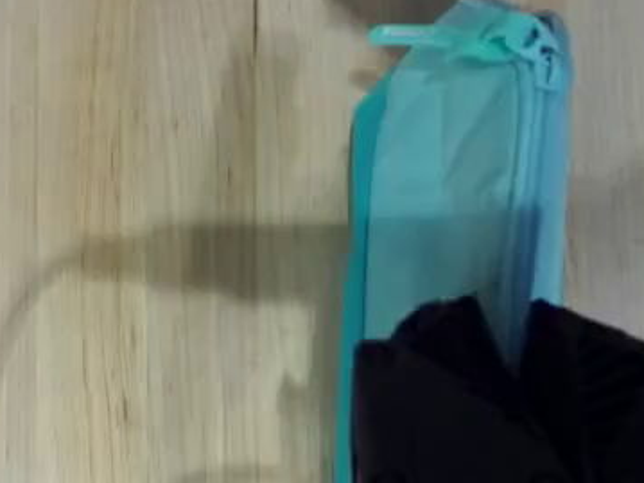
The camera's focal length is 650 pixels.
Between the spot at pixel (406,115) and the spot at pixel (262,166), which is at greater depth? The spot at pixel (262,166)
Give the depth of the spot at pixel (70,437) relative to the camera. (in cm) 26.9 cm
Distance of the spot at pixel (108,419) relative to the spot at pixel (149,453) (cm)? 2.2 cm
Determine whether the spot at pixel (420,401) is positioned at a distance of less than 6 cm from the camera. No
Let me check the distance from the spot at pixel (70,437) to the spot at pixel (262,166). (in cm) 13.7 cm
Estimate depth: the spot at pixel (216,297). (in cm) 27.4 cm
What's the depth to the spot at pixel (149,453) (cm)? 26.8 cm
